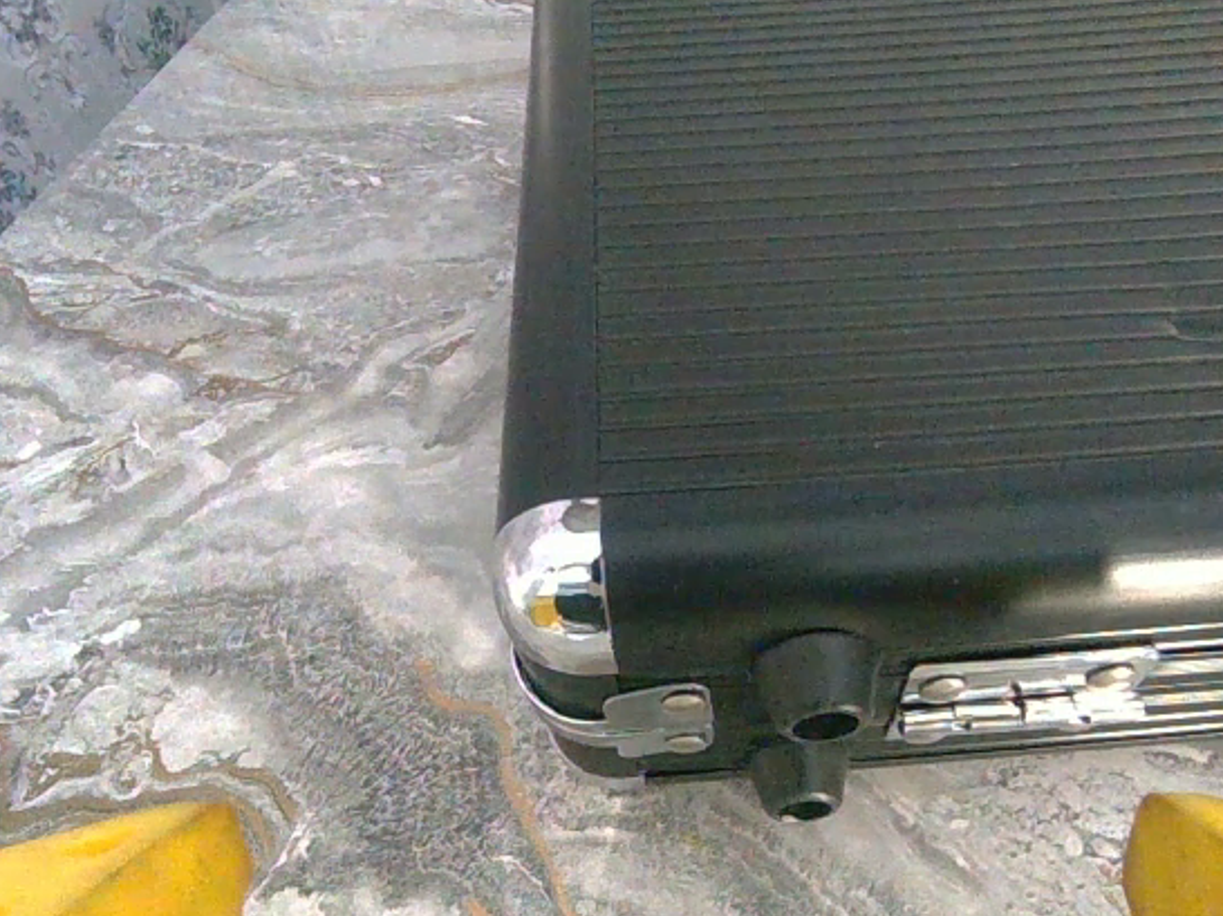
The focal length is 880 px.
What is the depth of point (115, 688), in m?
0.166
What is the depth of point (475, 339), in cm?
21.7
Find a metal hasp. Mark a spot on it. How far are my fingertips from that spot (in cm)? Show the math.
Where the fingertips would meet: pixel (679, 849), depth ~ 9.3 cm
Metal hasp: pixel (1067, 690), depth ~ 11.3 cm
Ahead = object depth - fingertip depth = 11.3 - 9.3 = 2.0 cm
Right of the fingertips ~ 5.0 cm
Down from the fingertips ~ -1.3 cm
Straight-line distance = sqrt(ahead**2 + right**2 + down**2) = sqrt(2.0**2 + 5.0**2 + (-1.3)**2) = 5.5 cm
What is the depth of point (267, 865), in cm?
14.5
